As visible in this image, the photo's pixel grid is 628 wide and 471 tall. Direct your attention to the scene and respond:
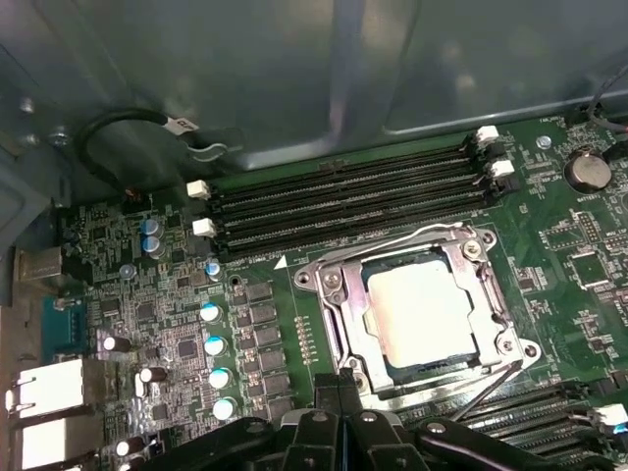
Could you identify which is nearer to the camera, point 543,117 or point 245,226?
point 245,226

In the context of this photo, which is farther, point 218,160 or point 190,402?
point 218,160

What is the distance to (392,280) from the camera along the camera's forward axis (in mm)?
179

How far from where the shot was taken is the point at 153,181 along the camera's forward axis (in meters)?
0.195

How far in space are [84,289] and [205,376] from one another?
0.234 ft

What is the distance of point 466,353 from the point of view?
170mm

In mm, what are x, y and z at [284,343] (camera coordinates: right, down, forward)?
(-13, 47, 177)

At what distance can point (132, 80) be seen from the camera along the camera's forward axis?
139 mm

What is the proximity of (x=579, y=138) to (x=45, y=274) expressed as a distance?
276mm

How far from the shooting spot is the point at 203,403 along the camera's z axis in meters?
0.168

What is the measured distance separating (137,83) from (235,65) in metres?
0.036

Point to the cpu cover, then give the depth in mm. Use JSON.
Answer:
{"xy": [333, 305], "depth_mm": 178}

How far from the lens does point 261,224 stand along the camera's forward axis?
0.631ft

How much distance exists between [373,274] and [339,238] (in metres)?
0.025

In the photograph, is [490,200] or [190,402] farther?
[490,200]

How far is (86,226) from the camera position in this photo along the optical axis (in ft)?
0.637

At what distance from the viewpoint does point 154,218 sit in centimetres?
19.6

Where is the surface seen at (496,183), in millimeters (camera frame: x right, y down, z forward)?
(91, -28, 192)
